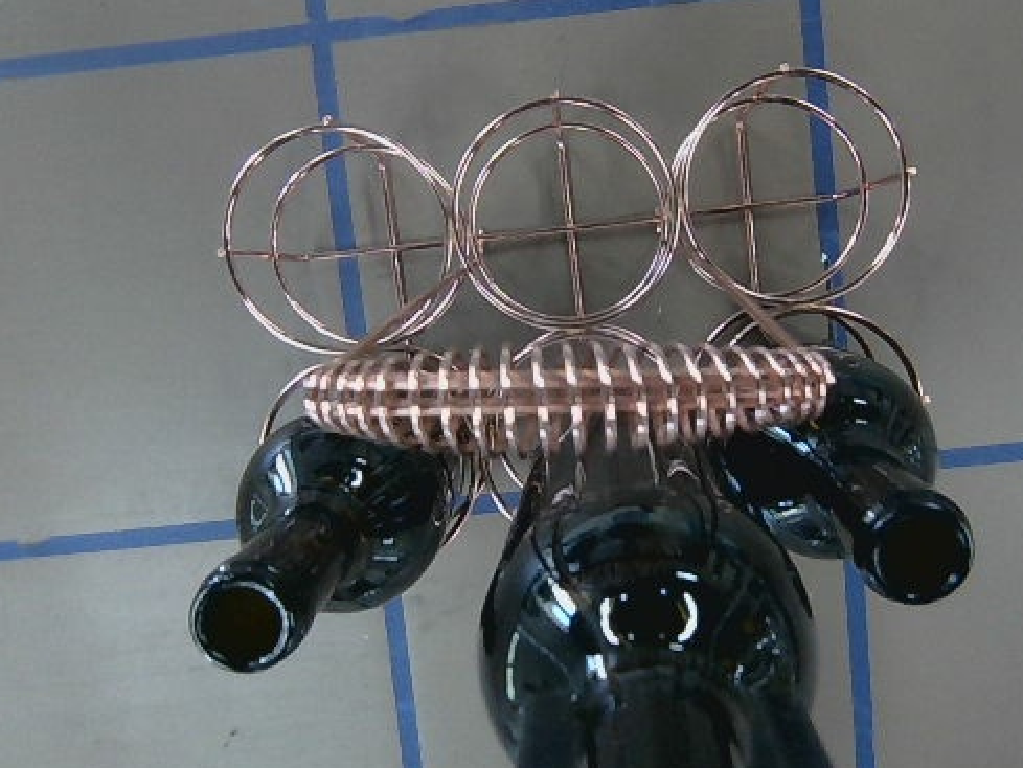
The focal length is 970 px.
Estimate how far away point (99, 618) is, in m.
0.505
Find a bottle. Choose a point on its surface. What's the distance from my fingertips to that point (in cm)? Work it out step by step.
Where the fingertips would meet: pixel (663, 752), depth ~ 16.0 cm
Bottle: pixel (342, 515), depth ~ 29.0 cm
Ahead = object depth - fingertip depth = 29.0 - 16.0 = 13.0 cm
Right of the fingertips ~ -8.8 cm
Down from the fingertips ~ -2.2 cm
Straight-line distance = sqrt(ahead**2 + right**2 + down**2) = sqrt(13.0**2 + (-8.8)**2 + (-2.2)**2) = 15.9 cm
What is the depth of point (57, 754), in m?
0.515
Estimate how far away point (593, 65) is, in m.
0.469
